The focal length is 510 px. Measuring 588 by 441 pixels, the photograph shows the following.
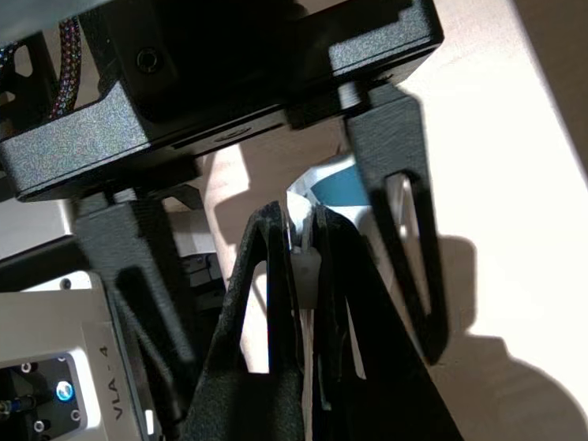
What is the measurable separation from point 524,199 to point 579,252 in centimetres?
3.7

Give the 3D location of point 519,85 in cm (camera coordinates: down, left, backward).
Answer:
(-7.1, -11.8, -28.0)

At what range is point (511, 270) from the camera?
26.9 centimetres

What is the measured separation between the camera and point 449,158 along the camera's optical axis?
28.2 cm

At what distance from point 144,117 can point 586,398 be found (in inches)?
9.75

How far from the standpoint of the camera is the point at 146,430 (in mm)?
420

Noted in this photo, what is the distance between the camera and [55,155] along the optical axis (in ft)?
0.409

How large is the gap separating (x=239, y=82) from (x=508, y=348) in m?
0.212

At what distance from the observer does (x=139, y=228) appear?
12.9 centimetres

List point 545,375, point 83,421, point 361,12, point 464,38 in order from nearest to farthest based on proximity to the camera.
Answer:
point 361,12, point 545,375, point 464,38, point 83,421

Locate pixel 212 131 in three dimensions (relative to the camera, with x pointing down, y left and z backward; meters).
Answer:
(-0.022, 0.020, -0.126)

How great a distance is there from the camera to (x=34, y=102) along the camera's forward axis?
18.05 inches

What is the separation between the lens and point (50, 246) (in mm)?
434

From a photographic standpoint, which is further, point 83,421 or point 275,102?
point 83,421

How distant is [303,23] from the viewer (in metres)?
0.119

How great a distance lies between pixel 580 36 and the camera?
0.276 metres

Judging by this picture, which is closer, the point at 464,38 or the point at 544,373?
the point at 544,373

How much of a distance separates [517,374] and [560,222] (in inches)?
3.12

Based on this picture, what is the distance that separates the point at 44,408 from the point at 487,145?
0.414 metres

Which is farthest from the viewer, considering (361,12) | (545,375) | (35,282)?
(35,282)

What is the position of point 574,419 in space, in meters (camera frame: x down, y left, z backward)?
(0.097, -0.136, -0.254)
